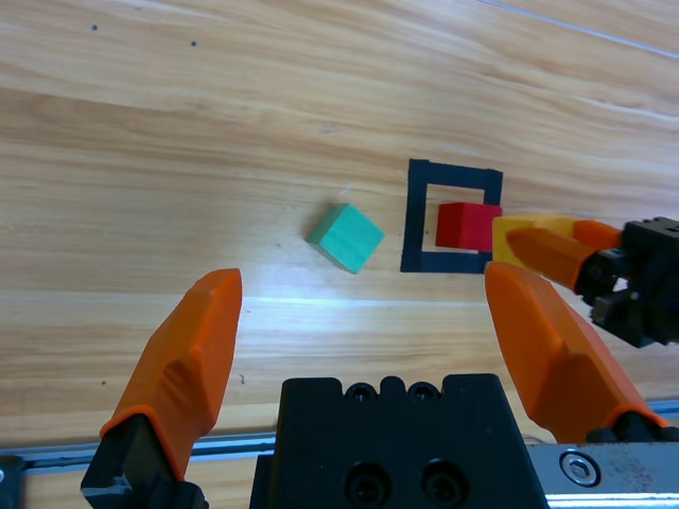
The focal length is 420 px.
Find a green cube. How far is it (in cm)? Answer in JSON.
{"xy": [346, 237], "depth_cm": 32.3}
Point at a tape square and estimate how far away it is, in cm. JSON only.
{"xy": [417, 218], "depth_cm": 38.5}
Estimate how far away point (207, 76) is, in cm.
32.1
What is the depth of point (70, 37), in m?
0.291
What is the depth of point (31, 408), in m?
0.303
